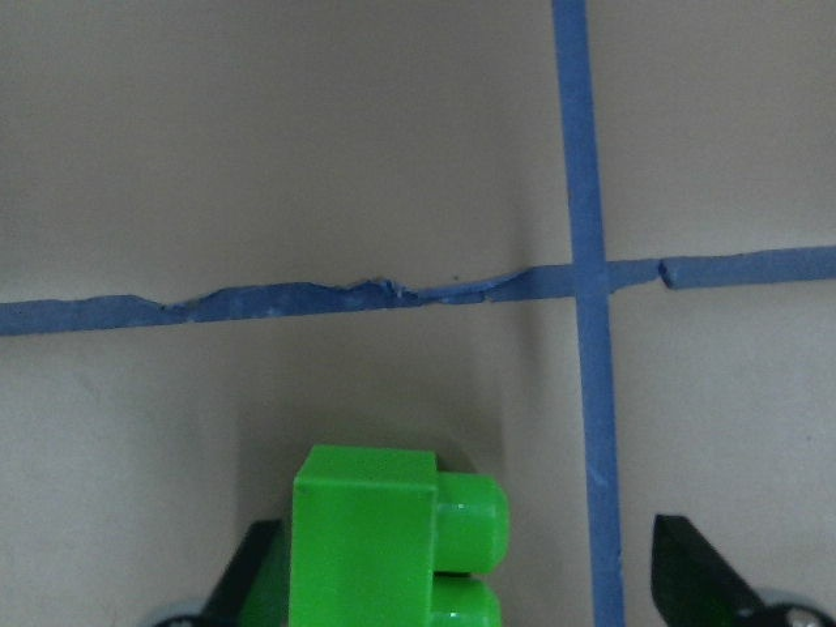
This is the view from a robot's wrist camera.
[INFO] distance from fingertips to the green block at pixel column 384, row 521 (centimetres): 2.2
